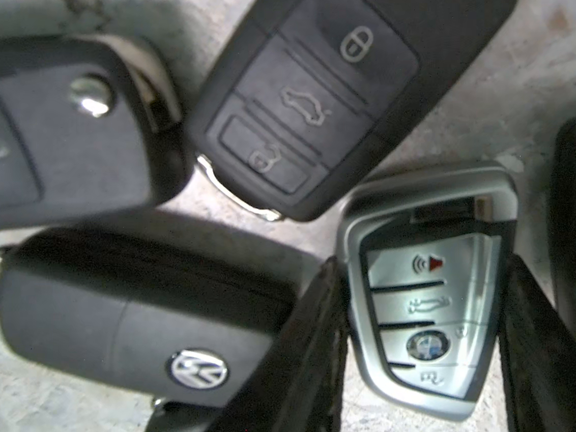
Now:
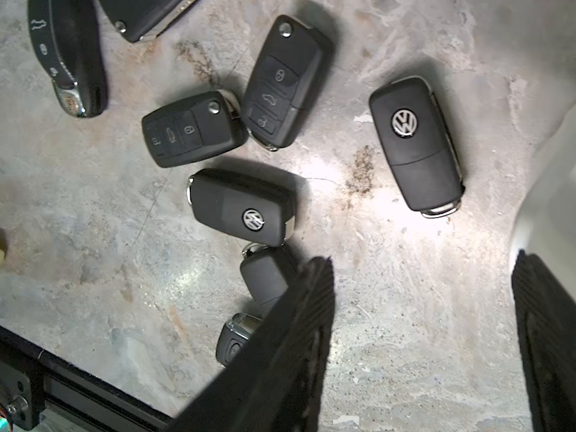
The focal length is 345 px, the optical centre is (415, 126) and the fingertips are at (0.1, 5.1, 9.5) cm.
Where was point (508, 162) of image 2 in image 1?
out of view
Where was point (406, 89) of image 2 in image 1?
out of view
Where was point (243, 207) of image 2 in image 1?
[174, 344]
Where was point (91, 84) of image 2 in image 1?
out of view
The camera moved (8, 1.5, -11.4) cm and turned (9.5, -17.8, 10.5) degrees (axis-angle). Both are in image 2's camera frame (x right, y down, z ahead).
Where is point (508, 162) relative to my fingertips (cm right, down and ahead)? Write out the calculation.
In image 1: out of view, so can't triangulate
Depth: about 17.3 cm
Right of the camera = (x - centre x) * depth / focal length = (508 - 415) * 17.3 / 345 = 4.7 cm
Down from the camera = (y - centre y) * depth / focal length = (162 - 126) * 17.3 / 345 = 1.8 cm
From the fingertips = (right, down, depth) - fingertips = (4.7, 1.8, 17.3) - (0.1, 5.1, 9.5) = (4.6, -3.3, 7.8) cm
Between the fingers? no
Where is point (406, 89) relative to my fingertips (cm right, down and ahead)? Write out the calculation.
In image 1: out of view, so can't triangulate
Depth: about 16.2 cm
Right of the camera = (x - centre x) * depth / focal length = (406 - 415) * 16.2 / 345 = -0.4 cm
Down from the camera = (y - centre y) * depth / focal length = (89 - 126) * 16.2 / 345 = -1.7 cm
From the fingertips = (right, down, depth) - fingertips = (-0.4, -1.7, 16.2) - (0.1, 5.1, 9.5) = (-0.5, -6.8, 6.7) cm
Between the fingers? no
